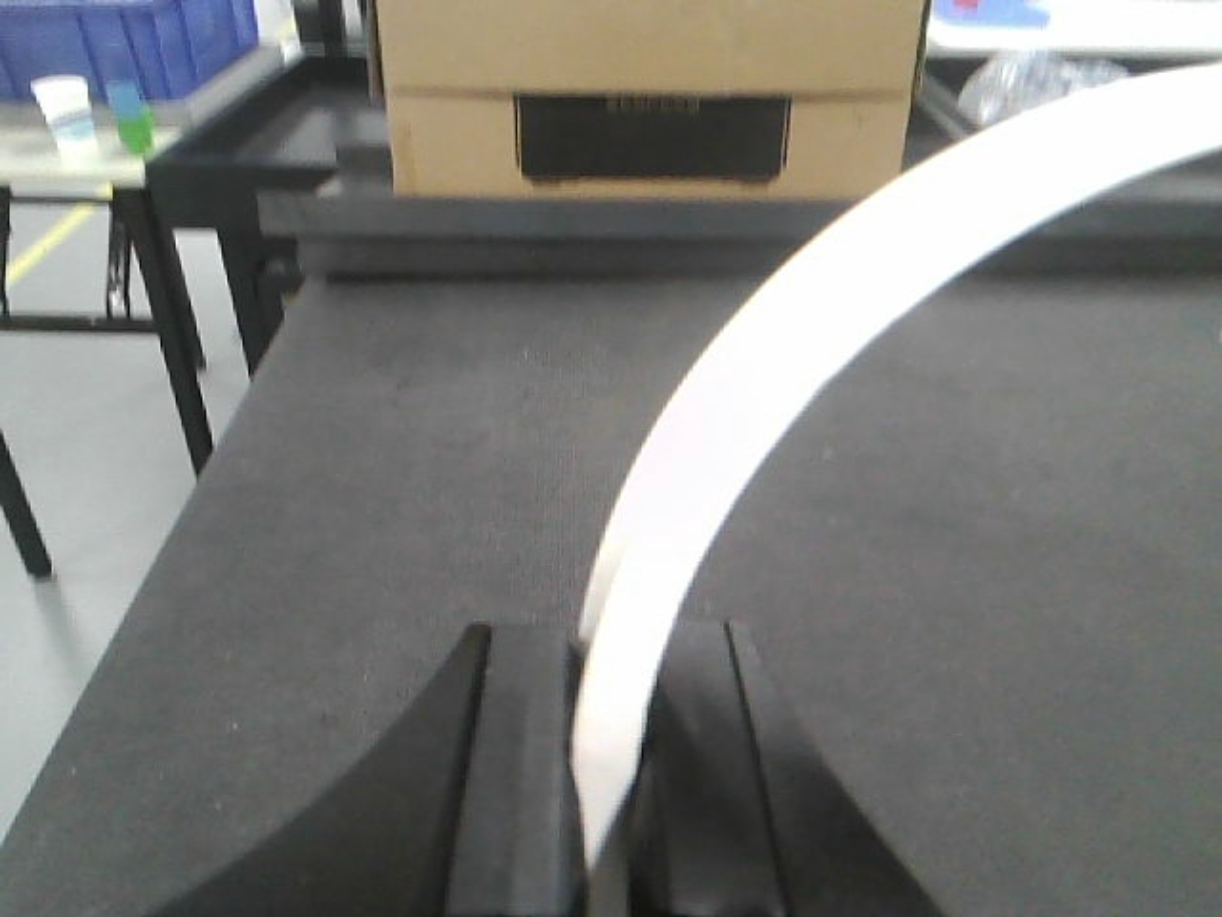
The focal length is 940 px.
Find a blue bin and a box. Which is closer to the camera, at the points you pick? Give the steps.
Blue bin: pixel (167, 46), depth: about 136.7 cm
Box: pixel (516, 96), depth: about 83.5 cm
Comparison: 83.5 < 136.7
Closer to the camera: box
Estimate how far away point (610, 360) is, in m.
0.779
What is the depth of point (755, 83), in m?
0.836
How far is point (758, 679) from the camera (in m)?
0.097
